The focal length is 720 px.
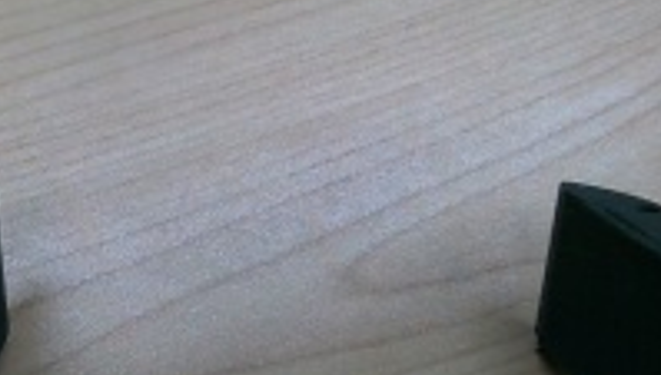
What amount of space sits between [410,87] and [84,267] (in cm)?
6.3

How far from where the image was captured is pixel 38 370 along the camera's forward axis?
0.315ft

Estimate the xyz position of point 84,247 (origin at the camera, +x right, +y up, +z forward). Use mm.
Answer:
(-37, -9, 106)

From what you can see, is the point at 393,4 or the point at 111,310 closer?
the point at 111,310

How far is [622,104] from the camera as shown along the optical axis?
0.14 metres

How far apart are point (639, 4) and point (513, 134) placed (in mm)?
42

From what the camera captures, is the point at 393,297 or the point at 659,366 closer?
the point at 659,366

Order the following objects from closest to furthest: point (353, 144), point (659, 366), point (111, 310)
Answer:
point (659, 366) → point (111, 310) → point (353, 144)

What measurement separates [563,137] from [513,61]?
1.7cm

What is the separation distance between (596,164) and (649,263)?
0.168ft

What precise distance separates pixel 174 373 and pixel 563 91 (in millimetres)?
83

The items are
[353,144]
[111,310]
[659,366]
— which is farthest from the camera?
[353,144]

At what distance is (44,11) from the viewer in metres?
0.12

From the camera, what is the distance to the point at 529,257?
0.12 m

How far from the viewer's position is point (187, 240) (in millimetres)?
109

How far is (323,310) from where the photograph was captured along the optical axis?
0.11 metres

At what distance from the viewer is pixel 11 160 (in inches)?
4.35

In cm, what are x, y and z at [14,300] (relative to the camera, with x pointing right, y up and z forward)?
(-4.6, -1.7, 10.0)

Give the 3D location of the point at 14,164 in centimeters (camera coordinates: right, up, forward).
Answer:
(-5.1, 0.4, 11.0)

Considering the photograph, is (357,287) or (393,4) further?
(393,4)

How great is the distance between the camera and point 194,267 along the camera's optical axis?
107 millimetres

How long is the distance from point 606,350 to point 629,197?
1.8 centimetres

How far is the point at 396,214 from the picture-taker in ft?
0.39
